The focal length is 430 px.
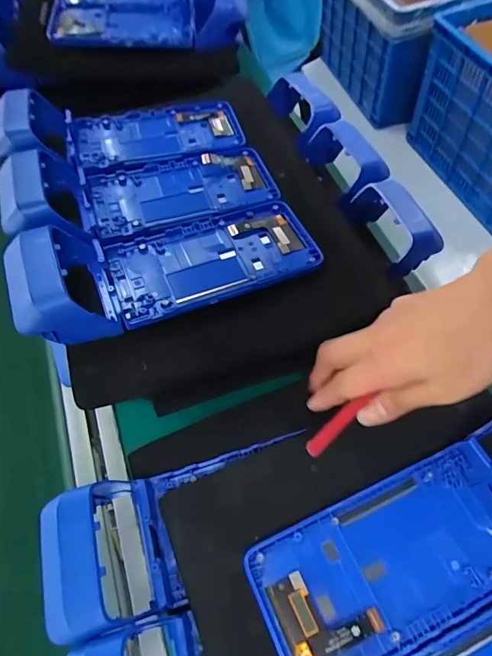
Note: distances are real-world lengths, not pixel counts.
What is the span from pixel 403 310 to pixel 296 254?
0.10 meters

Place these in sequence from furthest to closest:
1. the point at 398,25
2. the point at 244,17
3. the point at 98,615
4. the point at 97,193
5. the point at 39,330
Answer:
the point at 398,25 > the point at 244,17 > the point at 97,193 > the point at 39,330 > the point at 98,615

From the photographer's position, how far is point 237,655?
0.764 feet

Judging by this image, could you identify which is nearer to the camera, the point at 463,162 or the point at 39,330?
the point at 39,330

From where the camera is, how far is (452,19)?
4.631 ft

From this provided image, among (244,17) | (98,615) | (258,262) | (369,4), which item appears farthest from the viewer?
(369,4)

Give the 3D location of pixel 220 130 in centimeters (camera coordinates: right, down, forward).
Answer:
(-2.6, -20.0, 43.9)

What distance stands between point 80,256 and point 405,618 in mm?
323

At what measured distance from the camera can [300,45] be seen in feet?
3.59

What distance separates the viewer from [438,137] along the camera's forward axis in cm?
153.1

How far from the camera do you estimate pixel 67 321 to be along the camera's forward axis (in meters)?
0.28

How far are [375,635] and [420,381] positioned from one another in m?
0.14

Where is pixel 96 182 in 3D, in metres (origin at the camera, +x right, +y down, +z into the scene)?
(-0.135, -0.131, 0.388)

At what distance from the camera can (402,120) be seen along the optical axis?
1715 mm

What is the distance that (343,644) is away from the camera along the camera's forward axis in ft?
0.74

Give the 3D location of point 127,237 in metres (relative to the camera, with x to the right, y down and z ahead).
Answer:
(-0.097, -0.074, 0.350)

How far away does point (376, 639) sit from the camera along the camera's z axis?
22.9cm

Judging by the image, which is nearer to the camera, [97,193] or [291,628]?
[291,628]

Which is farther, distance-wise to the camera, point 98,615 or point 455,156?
point 455,156

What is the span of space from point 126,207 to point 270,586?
1.010 feet

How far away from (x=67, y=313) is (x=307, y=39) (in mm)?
1116

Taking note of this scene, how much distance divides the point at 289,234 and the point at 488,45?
1.58 meters

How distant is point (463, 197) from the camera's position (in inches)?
58.60
